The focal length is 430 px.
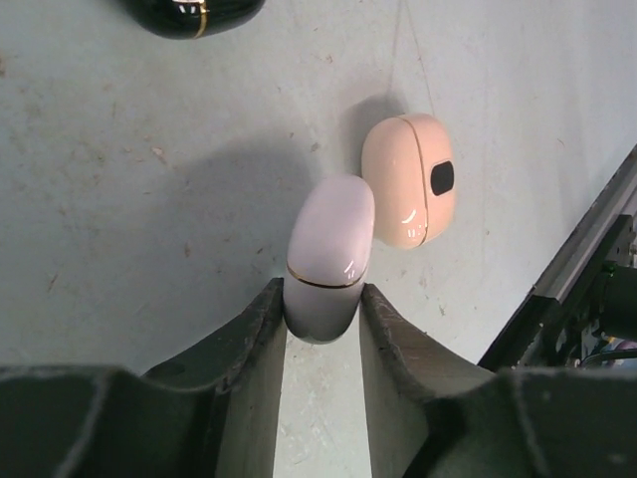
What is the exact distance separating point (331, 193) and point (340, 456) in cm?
12.5

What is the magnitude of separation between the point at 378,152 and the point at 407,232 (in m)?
0.033

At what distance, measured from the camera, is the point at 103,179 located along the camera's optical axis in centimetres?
11.3

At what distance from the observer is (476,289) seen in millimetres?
248

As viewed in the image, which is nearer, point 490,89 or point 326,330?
point 326,330

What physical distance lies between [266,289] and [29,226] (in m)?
0.064

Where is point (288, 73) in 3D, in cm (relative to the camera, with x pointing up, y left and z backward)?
(5.7, 1.0, -14.7)

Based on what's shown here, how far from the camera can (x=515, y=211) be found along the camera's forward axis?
27.1 cm

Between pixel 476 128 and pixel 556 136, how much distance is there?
0.114 metres

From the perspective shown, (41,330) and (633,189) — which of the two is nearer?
(41,330)

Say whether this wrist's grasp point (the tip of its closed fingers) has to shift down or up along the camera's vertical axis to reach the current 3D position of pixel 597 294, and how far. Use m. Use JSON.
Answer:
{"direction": "down", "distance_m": 0.028}

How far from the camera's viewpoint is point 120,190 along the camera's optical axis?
0.380ft

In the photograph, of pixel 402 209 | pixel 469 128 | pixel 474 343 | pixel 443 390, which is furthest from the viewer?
pixel 474 343

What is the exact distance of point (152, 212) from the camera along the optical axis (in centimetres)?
12.2

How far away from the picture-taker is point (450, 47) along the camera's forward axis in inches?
8.17

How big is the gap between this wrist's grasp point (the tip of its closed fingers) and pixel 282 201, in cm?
3.4

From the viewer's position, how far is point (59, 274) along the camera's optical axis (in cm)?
10.8

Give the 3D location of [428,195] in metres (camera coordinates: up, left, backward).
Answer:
(0.017, -0.043, -0.167)

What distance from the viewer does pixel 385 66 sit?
7.03 inches

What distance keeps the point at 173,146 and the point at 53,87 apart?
3.2cm

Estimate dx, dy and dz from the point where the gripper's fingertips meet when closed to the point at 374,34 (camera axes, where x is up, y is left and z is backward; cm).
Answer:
(10.1, -2.2, -2.3)

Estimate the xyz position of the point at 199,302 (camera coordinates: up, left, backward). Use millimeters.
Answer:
(-20, 37, -134)

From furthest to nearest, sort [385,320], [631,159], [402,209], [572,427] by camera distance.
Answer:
[631,159], [402,209], [385,320], [572,427]

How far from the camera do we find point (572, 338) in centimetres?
33.2

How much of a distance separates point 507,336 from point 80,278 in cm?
28.5

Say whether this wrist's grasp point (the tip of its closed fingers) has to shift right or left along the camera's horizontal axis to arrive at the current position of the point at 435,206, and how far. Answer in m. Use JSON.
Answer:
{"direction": "right", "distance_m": 0.046}

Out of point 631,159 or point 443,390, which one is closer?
point 443,390
